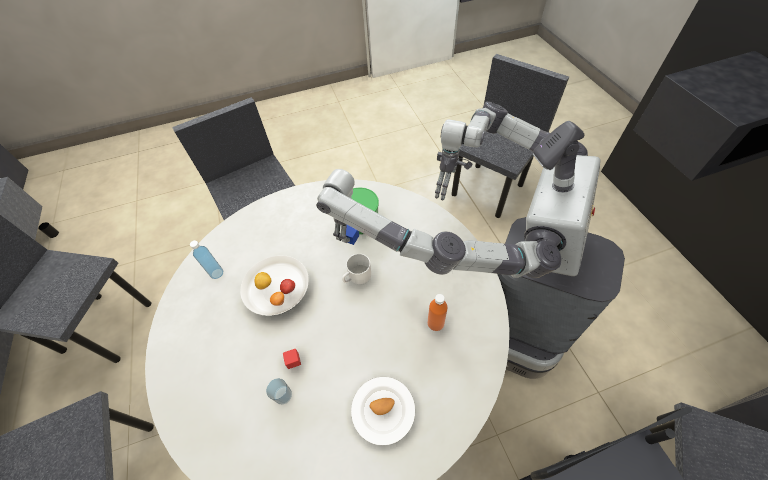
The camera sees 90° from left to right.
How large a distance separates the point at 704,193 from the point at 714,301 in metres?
0.652

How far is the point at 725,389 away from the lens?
2.026 metres

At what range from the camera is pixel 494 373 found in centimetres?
139.6

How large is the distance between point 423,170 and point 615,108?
6.072ft

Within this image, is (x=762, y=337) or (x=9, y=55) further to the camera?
(x=9, y=55)

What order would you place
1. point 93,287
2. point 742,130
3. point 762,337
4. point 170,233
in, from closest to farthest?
point 742,130
point 93,287
point 762,337
point 170,233

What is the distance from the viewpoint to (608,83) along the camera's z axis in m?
3.475

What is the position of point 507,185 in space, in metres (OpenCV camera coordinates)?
(0.792, -0.349, 2.476)

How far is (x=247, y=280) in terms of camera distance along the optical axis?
1.623m

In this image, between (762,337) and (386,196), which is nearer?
(386,196)

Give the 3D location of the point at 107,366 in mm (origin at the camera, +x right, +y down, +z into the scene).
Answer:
(-1608, 736, 2247)

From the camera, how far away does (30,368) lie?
2261 mm

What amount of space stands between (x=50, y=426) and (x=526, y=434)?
7.045 feet

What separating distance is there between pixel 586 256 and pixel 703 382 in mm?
1218

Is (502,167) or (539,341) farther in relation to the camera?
(502,167)

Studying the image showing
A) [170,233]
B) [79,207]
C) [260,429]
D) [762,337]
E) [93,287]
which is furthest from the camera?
[79,207]

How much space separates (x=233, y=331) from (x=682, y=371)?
230.5 centimetres

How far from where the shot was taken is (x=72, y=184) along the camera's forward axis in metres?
3.141

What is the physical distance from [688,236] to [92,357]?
3706mm

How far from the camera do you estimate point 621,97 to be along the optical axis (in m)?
3.389

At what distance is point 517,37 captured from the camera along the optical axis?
13.491 feet

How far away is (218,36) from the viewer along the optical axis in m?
3.178

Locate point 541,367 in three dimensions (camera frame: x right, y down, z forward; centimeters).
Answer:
(77.9, 63.0, 191.0)
